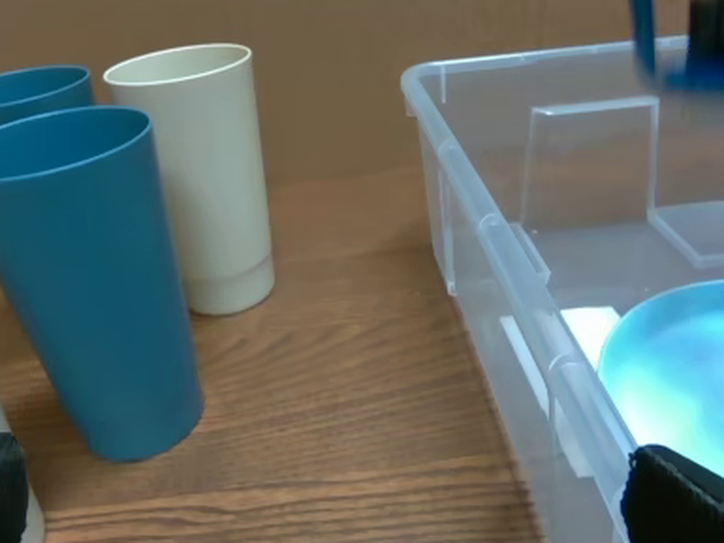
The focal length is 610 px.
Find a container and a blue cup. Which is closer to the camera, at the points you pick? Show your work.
Container: pixel (595, 173), depth: about 45.8 cm
Blue cup: pixel (51, 179), depth: about 23.1 cm
Comparison: 23.1 < 45.8
Closer to the camera: blue cup
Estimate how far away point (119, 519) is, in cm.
28.9
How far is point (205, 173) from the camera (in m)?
0.364
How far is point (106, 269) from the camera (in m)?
0.259
